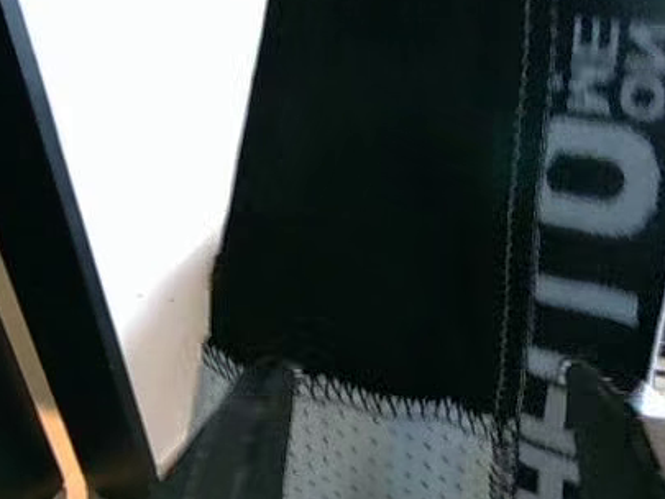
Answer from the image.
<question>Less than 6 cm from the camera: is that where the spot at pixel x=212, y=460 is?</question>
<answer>No.</answer>
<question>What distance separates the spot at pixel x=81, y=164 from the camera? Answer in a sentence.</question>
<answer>Seen from the camera, the spot at pixel x=81, y=164 lies at a depth of 98.1 cm.</answer>
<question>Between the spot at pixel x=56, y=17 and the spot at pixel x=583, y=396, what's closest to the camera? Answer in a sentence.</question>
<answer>From the camera's viewpoint, the closer of the spot at pixel x=56, y=17 and the spot at pixel x=583, y=396 is the spot at pixel x=583, y=396.</answer>
